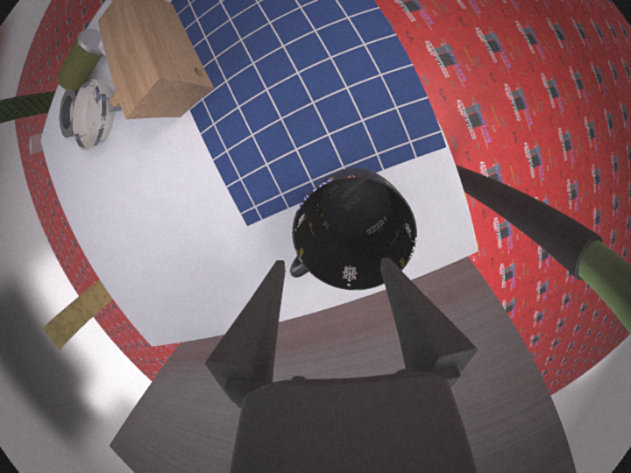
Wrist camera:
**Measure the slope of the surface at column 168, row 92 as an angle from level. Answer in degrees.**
Approximately 90°.

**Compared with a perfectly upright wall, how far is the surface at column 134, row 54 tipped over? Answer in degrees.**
Approximately 90°.

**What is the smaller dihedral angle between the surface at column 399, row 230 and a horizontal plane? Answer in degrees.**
Approximately 86°.

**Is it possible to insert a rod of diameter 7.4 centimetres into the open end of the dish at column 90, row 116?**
Yes.

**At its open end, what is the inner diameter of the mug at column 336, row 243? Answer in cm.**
Approximately 9.7 centimetres.

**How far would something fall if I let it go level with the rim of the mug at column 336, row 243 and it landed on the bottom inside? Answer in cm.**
Approximately 9.5 centimetres.

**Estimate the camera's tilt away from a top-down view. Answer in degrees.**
Approximately 26°.

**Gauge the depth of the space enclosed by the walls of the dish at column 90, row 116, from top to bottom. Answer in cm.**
Approximately 3.1 centimetres.

